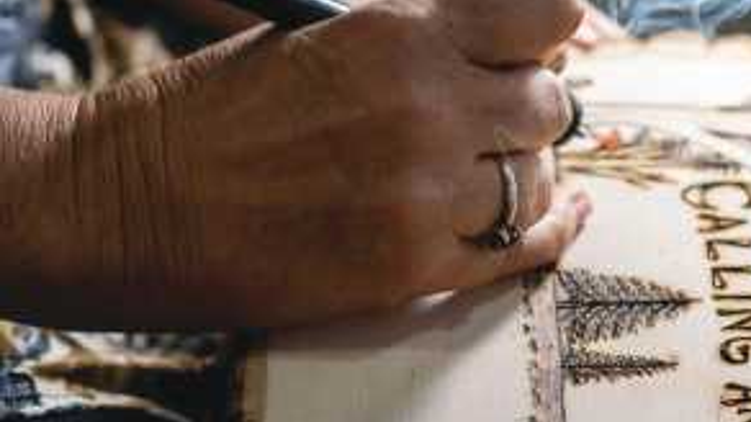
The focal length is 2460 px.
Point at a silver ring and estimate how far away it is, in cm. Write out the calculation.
Location: (505, 212)
Edge pixels: (497, 250), (507, 158)
Size in the image = √((507 − 497)² + (250 − 158)²) = 93 px
Physical size ≈ 2.0 cm
Distance = focal length × physical size ÷ size in the image = 2460 × 2.0 ÷ 93 = 52.9 cm
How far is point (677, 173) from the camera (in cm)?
57.0
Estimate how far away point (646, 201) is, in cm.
56.2
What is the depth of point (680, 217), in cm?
55.6
